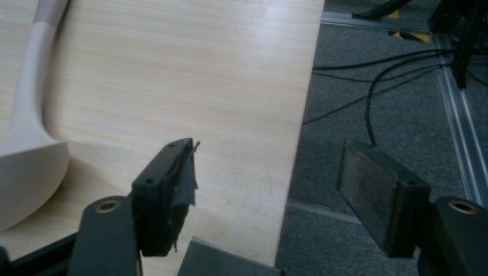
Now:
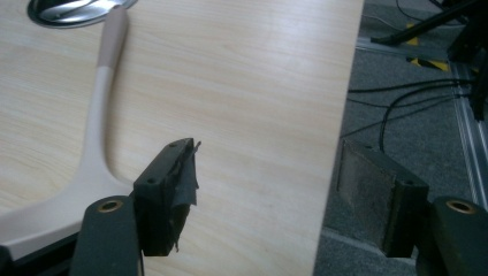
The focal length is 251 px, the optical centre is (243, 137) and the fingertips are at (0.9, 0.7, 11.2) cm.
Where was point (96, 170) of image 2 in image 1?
[29, 133]
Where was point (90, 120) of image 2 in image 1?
[24, 80]
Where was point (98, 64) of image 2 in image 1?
[34, 20]
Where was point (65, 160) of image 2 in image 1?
out of view
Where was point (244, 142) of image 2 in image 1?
[205, 92]
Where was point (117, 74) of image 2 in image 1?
[61, 34]
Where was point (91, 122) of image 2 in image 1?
[25, 82]
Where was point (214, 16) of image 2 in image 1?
out of view
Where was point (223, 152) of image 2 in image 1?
[181, 104]
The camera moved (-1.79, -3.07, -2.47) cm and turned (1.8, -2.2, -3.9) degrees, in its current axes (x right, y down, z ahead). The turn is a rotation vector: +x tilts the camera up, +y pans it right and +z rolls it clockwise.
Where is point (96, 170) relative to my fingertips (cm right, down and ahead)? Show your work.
Same point in image 1: (29, 133)
Lens distortion: small
Corrected for the turn = (29, 133) rotated by (-1.8, 2.2, 3.9) degrees = (46, 127)
Parallax in x = 46 - 96 = -50 px
Pixels from centre = 46 - 243 = -197 px
Depth = (focal length * move right - pixels from centre * move ahead) / parallax = (251 * (-1.79) - (-197) * (-2.47)) / (-50) = (-449.29 - 486.59) / (-50) = -935.88 / (-50) = 18.7 cm
Right of the camera: about -11.1 cm
Down from the camera: about 2.5 cm
Offset = (right, down, depth) - fingertips = (-11.1, 2.5, 18.7) - (0.9, 0.7, 11.2) = (-12.0, 1.8, 7.5) cm
Between the fingers? no
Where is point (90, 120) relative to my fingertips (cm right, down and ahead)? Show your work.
Same point in image 1: (24, 80)
Lens distortion: small
Corrected for the turn = (24, 80) rotated by (-1.8, 2.2, 3.9) degrees = (46, 76)
Parallax in x = 46 - 90 = -44 px
Pixels from centre = 46 - 243 = -197 px
Depth = (focal length * move right - pixels from centre * move ahead) / parallax = (251 * (-1.79) - (-197) * (-2.47)) / (-44) = (-449.29 - 486.59) / (-44) = -935.88 / (-44) = 21.3 cm
Right of the camera = (x - centre x) * depth / focal length = (90 - 243) * 21.3 / 251 = -13.0 cm
Down from the camera = (y - centre y) * depth / focal length = (120 - 137) * 21.3 / 251 = -1.4 cm
Offset = (right, down, depth) - fingertips = (-13.0, -1.4, 21.3) - (0.9, 0.7, 11.2) = (-13.9, -2.1, 10.1) cm
Between the fingers? no
